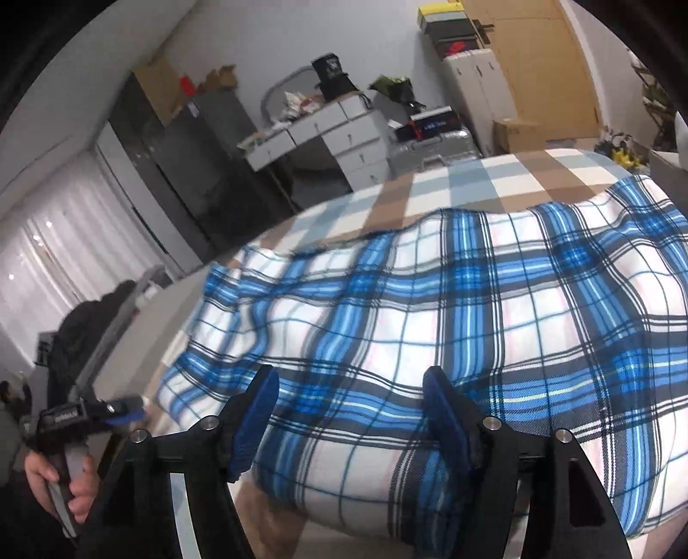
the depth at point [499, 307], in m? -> 0.14m
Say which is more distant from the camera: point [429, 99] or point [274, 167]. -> point [274, 167]
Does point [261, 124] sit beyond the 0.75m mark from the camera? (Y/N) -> Y
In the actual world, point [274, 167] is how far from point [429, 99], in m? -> 1.22m
